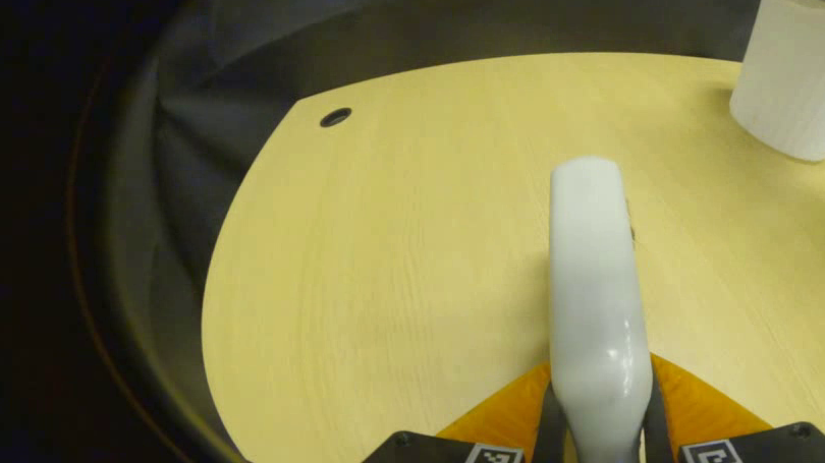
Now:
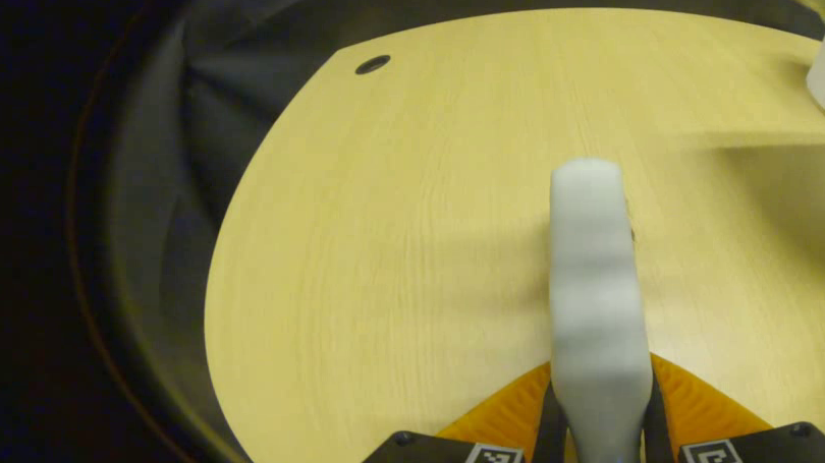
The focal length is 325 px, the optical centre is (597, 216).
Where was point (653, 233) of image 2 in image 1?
hidden
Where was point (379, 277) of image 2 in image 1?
[374, 306]
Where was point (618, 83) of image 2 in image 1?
[561, 126]
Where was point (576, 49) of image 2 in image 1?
[522, 96]
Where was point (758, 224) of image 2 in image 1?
[692, 232]
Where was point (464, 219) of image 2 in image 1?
[444, 251]
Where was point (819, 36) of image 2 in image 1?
[740, 57]
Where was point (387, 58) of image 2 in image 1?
[348, 111]
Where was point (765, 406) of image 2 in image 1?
[727, 381]
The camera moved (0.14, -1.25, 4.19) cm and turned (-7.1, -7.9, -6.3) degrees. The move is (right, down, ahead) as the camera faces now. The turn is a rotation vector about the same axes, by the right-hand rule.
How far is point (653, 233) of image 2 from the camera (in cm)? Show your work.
In image 1: hidden, so can't triangulate
Depth ~ 20.4 cm
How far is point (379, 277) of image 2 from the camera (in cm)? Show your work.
In image 1: (374, 306)
Lens distortion: too large to triangulate
Depth ~ 17.3 cm
